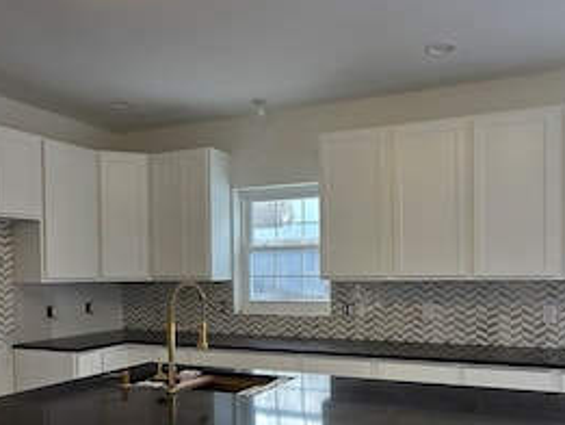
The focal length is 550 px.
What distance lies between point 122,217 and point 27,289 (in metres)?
0.87

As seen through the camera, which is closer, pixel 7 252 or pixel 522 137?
pixel 522 137

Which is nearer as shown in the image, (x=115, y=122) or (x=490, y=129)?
(x=490, y=129)

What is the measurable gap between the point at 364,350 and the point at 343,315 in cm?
60

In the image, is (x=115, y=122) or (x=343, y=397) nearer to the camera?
(x=343, y=397)

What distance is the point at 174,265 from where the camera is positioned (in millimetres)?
4458

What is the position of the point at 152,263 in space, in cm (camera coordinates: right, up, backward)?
(-104, -45, -456)

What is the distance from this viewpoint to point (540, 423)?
1.55 m

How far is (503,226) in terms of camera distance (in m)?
3.27

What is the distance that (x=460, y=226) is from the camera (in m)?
3.39

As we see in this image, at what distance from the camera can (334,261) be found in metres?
3.75

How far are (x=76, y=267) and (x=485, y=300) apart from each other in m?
2.95

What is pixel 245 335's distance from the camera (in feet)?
14.3

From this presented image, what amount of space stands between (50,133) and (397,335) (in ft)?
10.1

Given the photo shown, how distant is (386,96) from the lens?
158 inches

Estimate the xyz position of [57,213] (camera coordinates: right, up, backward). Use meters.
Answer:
(-1.59, -0.05, -4.10)

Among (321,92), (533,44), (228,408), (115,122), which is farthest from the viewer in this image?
(115,122)

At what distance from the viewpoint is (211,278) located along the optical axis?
4.33 meters

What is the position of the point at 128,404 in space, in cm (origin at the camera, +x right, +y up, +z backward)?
(-54, -69, -192)

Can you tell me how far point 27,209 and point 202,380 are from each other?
7.16ft

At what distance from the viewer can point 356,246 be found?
3.69 meters

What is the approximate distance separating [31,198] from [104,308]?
129cm

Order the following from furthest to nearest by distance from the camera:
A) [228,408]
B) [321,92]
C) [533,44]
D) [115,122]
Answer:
[115,122] → [321,92] → [533,44] → [228,408]
